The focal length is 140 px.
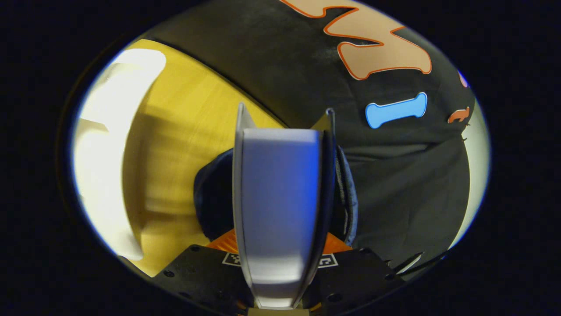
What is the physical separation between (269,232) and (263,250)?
0.55 inches

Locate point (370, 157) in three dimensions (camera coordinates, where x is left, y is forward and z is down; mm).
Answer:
(-337, 453, -15)

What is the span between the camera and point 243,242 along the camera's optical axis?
2.25 inches

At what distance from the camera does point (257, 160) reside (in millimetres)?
58

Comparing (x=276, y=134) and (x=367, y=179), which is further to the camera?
(x=367, y=179)

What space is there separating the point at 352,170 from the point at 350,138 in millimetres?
183

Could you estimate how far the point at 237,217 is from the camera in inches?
2.26

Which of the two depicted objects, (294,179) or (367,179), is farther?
(367,179)

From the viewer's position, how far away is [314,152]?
0.059 meters

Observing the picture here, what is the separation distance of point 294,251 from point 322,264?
2.1cm

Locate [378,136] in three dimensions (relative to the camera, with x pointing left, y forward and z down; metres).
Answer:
(-0.320, 0.374, -0.093)

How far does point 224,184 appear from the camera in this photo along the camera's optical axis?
0.240 metres

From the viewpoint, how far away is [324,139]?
0.199 ft

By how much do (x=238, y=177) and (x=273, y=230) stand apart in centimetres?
3.2

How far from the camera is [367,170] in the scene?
505 millimetres

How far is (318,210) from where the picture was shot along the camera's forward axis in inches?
2.34

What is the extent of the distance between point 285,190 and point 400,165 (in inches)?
26.01

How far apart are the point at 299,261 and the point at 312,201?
0.043 metres

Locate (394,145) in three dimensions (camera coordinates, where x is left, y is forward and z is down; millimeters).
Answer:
(-409, 382, -66)

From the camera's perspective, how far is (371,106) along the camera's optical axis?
0.984 feet
